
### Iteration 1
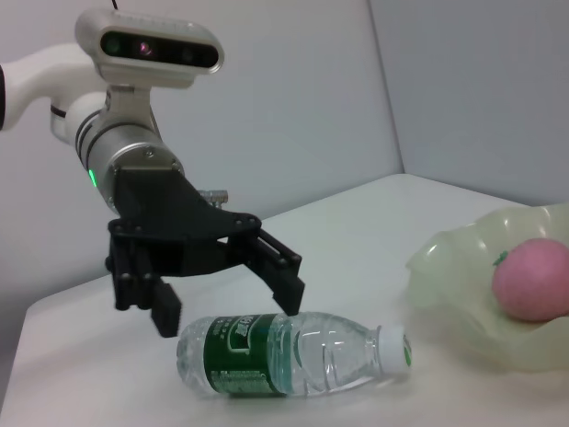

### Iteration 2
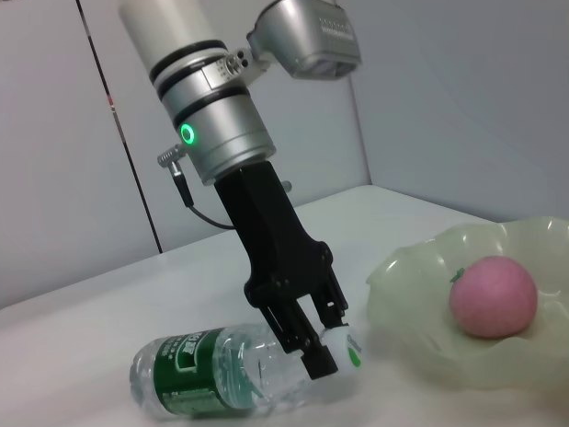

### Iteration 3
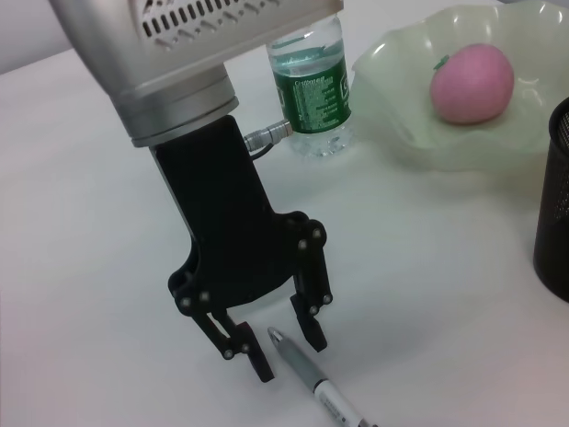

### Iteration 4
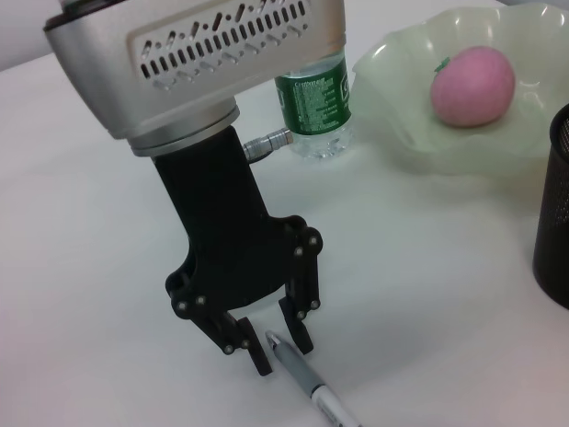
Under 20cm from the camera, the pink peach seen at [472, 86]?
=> no
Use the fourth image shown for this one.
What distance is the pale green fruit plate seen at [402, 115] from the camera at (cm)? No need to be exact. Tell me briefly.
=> Depth: 49cm.
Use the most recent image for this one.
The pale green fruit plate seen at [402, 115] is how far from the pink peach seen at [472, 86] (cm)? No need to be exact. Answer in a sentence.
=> It's about 7cm.
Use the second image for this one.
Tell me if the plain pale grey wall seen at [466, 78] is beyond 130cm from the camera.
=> no
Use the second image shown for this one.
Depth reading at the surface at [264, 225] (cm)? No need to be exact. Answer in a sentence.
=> The camera is 34cm from the surface at [264, 225].
